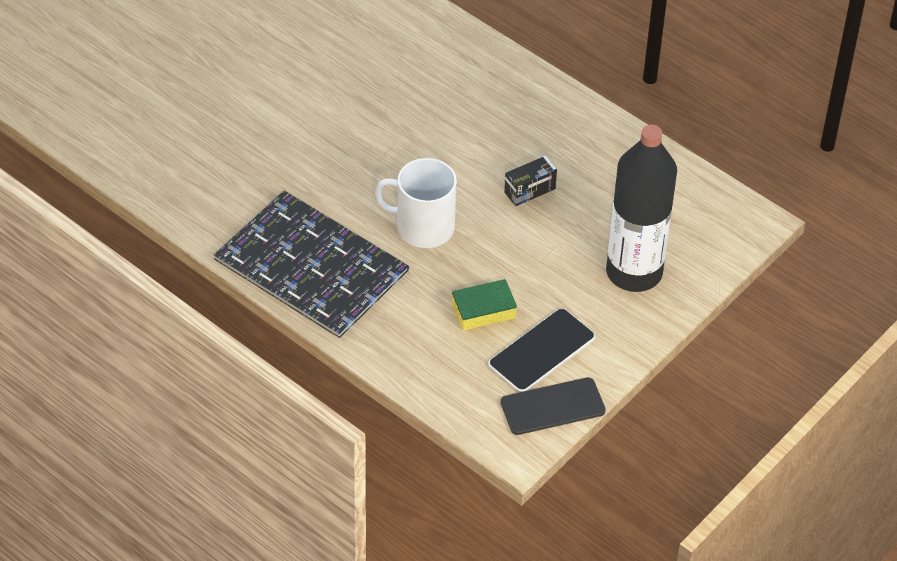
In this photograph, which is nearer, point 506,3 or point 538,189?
point 538,189

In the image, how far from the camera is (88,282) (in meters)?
3.225

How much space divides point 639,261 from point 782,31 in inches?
56.55

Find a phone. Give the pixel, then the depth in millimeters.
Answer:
(542, 350), 3715 millimeters

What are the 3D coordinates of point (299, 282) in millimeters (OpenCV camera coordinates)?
(-227, 3, 3786)

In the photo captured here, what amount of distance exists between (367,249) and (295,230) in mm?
118

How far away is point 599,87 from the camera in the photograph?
4.934 m

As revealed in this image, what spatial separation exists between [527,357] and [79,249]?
80.5cm

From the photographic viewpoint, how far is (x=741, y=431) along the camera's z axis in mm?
4404

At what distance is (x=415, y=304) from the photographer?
3777 mm

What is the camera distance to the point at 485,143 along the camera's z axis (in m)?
3.992

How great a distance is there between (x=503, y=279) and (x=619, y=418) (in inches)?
28.50

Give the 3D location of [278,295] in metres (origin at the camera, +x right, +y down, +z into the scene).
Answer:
(-0.258, 0.023, 3.768)

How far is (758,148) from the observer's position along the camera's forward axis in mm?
4839

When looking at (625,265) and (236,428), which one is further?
(625,265)

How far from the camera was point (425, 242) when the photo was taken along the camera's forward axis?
3838mm

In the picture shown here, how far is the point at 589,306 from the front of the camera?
378.2 cm

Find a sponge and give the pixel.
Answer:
(483, 304)

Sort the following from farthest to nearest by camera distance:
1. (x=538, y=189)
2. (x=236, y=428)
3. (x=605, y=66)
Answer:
(x=605, y=66), (x=538, y=189), (x=236, y=428)
